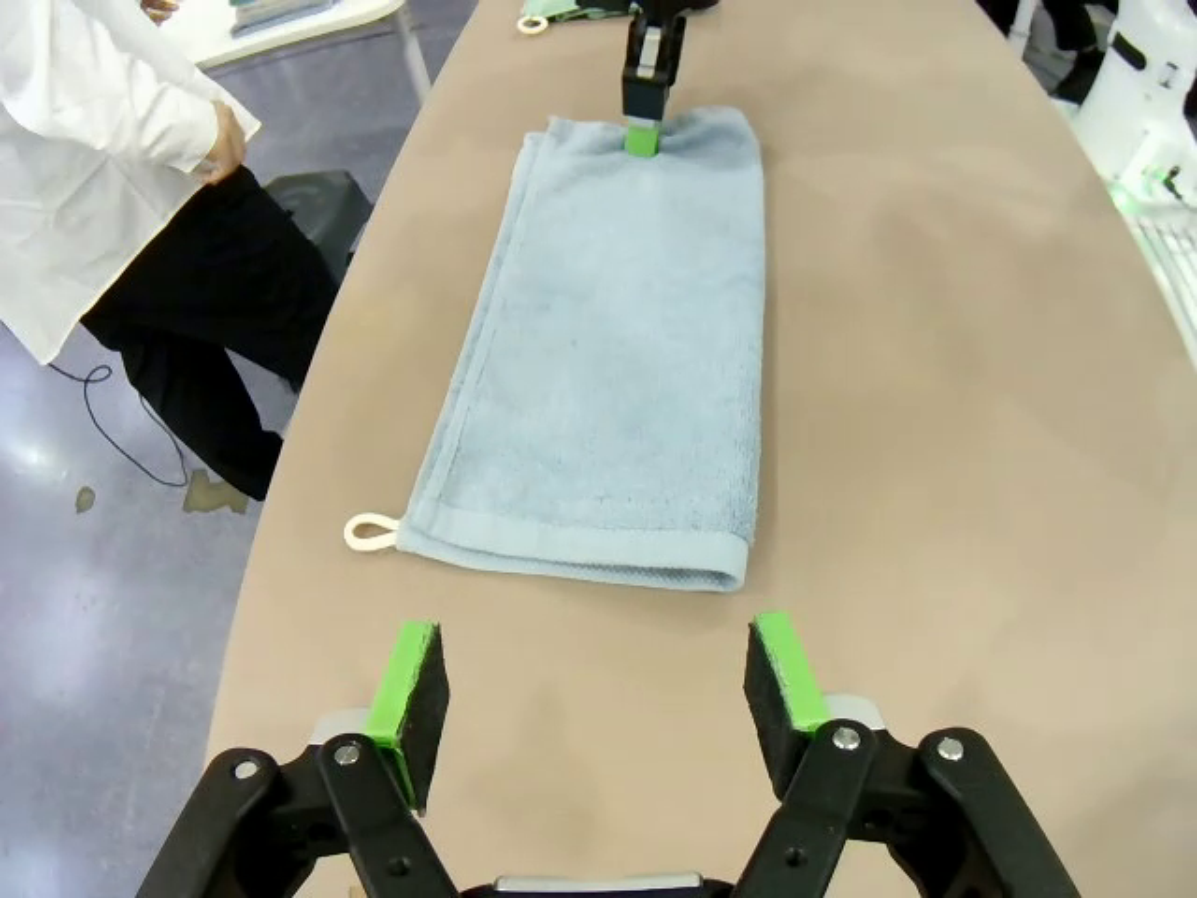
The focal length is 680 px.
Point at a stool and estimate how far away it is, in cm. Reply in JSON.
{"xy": [326, 204], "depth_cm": 119.8}
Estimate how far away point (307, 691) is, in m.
0.30
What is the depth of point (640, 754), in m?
0.27
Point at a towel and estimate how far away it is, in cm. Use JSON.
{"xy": [595, 448], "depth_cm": 34.7}
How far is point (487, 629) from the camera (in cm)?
30.7
